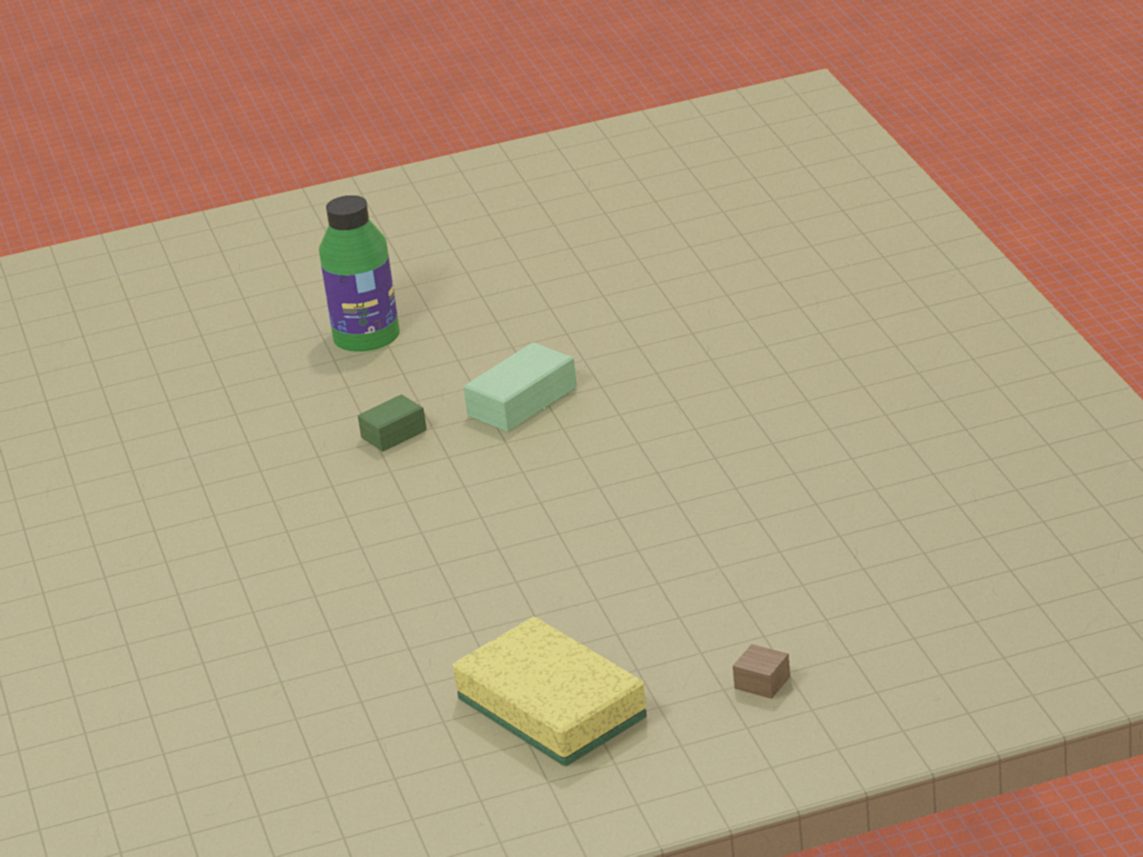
[INFO] depth at the bottle seen at [357, 278] (meters): 2.24
[INFO] the spot at [741, 675] z-depth (meters): 1.87
[INFO] range to the sponge seen at [550, 690] (meters): 1.85
[INFO] farther of the spot at [515, 699] and the block seen at [391, 422]: block seen at [391, 422]
[INFO] 3D dist the bottle seen at [357, 278] to the block seen at [391, 422] (meters): 0.14
